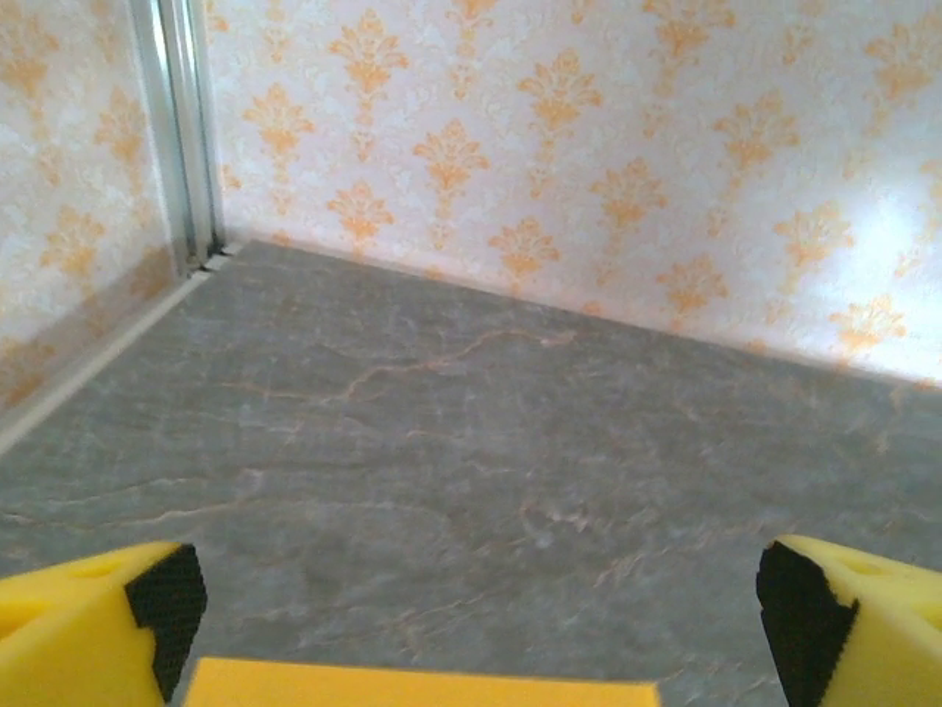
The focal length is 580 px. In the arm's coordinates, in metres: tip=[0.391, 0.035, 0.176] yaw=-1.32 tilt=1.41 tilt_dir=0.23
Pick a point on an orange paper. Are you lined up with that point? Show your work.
Orange paper: at (224, 684)
Where the gripper would land if lowered straight down: below the picture
Gap right in the picture ≈ -0.065 m
Gap up in the picture ≈ 0.039 m
Picture right, in the arm's axes = (cos(yaw), sin(yaw)) = (cos(-1.32), sin(-1.32)) = (0.248, -0.969)
Picture up, in the arm's axes = (-sin(yaw), cos(yaw)) = (0.969, 0.248)
Move = gap right × picture right + gap up × picture up = -0.065 × (0.248, -0.969) + 0.039 × (0.969, 0.248) = (0.022, 0.073) m
Goal = tip + move = (0.391, 0.035) + (0.022, 0.073) = (0.413, 0.108) m
Distance to move = √(0.022² + 0.073²) = 0.076 m
Lined up (within 0.02 m)? 0.076 ≥ 0.02, so no
